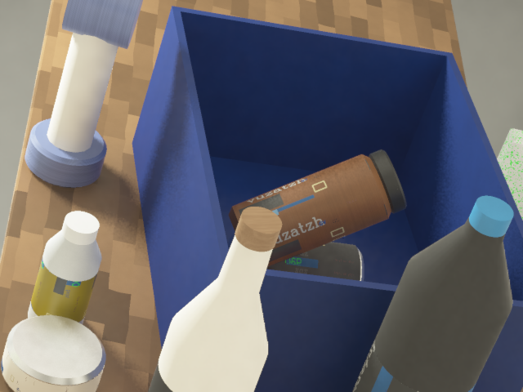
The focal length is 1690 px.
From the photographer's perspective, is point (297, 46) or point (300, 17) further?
point (300, 17)

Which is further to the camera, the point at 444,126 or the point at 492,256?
the point at 444,126

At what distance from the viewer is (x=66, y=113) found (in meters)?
1.633

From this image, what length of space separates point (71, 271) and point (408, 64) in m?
0.473

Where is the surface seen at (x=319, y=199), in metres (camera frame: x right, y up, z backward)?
(0.052, -0.003, -1.500)

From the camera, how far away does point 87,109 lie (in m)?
1.628

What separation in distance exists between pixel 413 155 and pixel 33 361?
1.809 ft

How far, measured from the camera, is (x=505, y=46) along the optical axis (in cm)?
374.3

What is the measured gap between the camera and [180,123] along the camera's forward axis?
1.564 meters

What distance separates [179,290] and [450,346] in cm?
28.9

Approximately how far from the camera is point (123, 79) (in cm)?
185.1

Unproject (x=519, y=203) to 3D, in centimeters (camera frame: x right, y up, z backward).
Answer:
(45.2, -1.4, -296.3)

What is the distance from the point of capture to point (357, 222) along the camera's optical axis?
151.1cm

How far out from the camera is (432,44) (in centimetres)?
211.3

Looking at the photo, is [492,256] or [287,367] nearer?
[492,256]

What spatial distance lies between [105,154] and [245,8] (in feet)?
1.450

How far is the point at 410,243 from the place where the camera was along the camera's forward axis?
1751 millimetres
